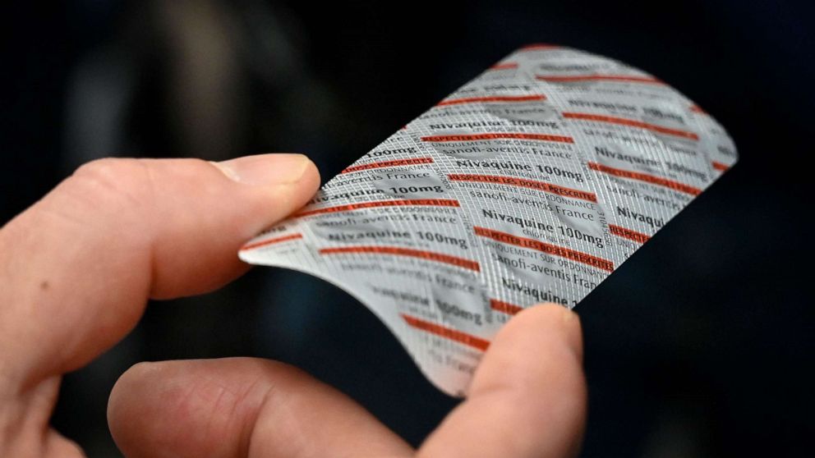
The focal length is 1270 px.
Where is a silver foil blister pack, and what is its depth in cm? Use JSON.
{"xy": [503, 200], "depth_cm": 21.7}
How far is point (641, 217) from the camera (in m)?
0.226
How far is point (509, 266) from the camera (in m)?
0.209
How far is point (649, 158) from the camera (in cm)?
23.7
